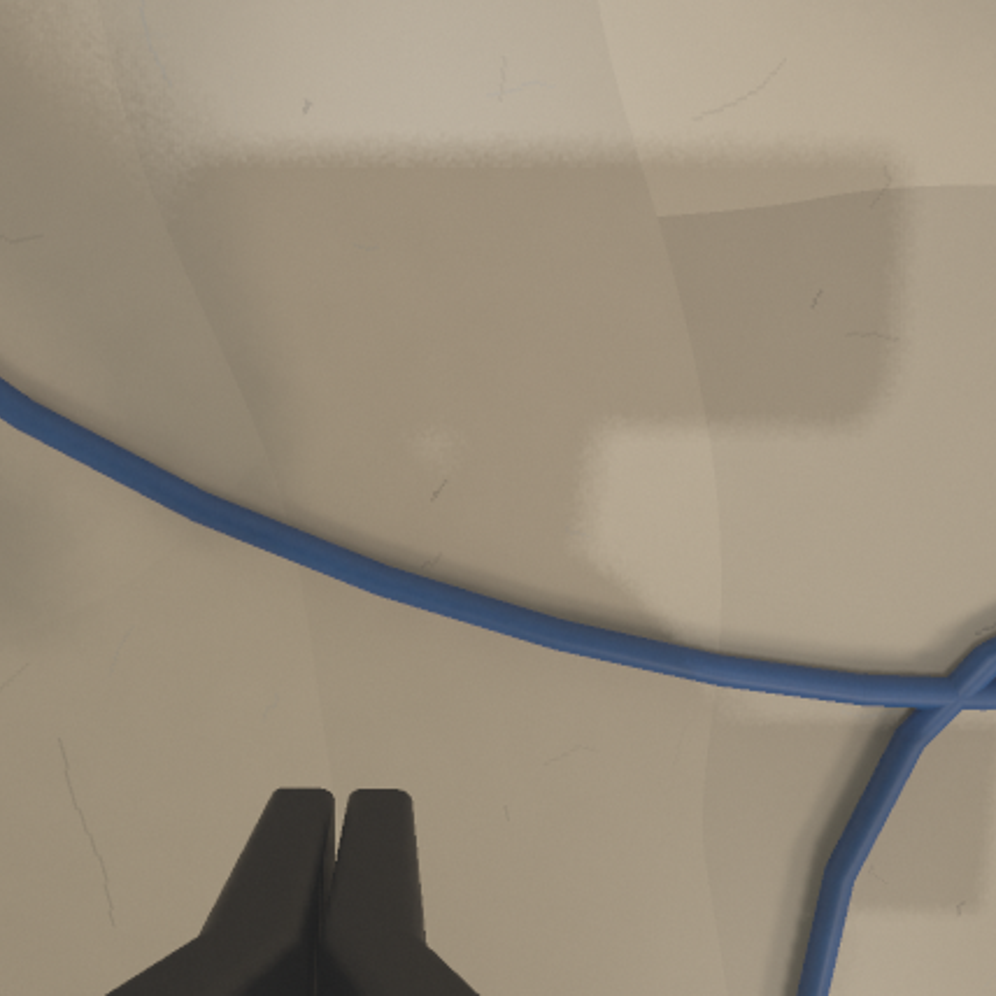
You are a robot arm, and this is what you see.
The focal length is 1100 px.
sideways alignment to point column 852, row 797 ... 2.2 inches right
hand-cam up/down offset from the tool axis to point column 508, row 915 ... 1.0 inches down
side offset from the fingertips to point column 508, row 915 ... 0.6 inches right
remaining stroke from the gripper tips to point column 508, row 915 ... 1.2 inches
